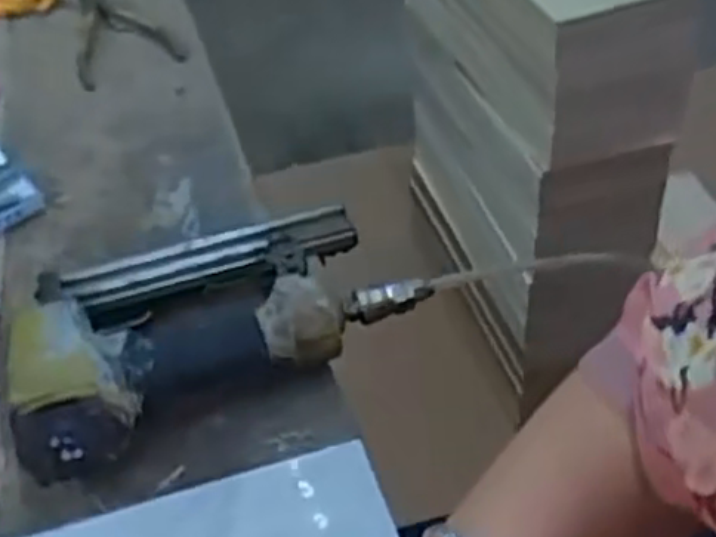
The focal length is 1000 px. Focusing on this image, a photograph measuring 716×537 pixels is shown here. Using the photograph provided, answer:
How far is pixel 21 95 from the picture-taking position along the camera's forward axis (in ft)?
2.864

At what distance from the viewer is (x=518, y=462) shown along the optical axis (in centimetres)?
39.5

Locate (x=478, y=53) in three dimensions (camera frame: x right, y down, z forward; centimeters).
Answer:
(8.9, -15.9, 74.4)

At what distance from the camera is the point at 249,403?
59.3cm

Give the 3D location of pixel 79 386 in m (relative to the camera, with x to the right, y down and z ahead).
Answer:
(-0.153, 0.065, 0.540)

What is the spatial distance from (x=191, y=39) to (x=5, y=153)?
0.196m

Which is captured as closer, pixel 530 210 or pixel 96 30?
pixel 530 210

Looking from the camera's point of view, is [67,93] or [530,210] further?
[67,93]

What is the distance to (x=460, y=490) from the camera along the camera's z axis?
3.548 feet

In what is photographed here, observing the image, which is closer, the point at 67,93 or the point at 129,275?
the point at 129,275

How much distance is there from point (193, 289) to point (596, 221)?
30.4 cm

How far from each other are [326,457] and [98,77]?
0.481m

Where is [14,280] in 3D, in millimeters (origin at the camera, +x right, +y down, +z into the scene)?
(-252, 9, 720)

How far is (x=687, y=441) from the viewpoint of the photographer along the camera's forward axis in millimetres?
352

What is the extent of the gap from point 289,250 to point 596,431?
31.1 centimetres

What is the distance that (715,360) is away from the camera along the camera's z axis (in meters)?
0.342

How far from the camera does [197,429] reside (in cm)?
58.5

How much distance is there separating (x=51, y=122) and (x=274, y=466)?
1.419 feet

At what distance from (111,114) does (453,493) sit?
1.787ft

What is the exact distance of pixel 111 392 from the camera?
1.790 ft

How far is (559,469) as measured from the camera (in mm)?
382

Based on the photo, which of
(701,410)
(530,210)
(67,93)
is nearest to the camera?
(701,410)

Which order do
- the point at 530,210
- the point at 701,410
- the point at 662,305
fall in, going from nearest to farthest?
the point at 701,410, the point at 662,305, the point at 530,210
